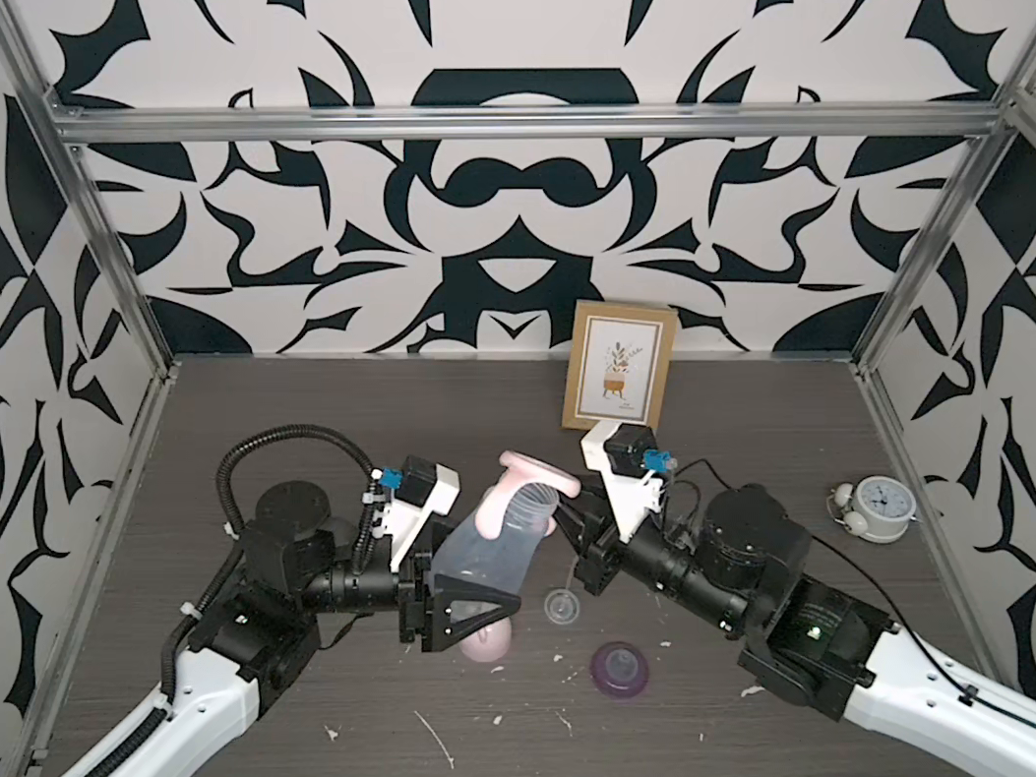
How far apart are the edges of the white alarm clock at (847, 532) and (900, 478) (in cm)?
10.8
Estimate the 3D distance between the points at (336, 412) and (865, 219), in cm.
84.0
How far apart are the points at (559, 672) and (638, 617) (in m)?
0.12
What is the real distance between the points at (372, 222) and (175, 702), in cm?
75.1
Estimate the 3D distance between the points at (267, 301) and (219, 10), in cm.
42.9
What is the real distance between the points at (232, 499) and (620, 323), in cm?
67.5
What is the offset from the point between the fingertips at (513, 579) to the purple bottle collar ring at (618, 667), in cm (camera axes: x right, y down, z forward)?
13.3, 14.4, 21.7
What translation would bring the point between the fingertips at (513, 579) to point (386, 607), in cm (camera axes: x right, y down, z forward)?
-10.8, 1.8, -3.0
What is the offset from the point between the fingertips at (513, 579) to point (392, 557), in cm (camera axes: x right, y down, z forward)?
-10.2, -2.7, -4.3
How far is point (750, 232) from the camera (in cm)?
109.8
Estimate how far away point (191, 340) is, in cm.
124.2
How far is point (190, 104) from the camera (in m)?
0.94
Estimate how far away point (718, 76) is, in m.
0.92
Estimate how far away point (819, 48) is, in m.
0.89
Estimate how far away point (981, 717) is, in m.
0.47
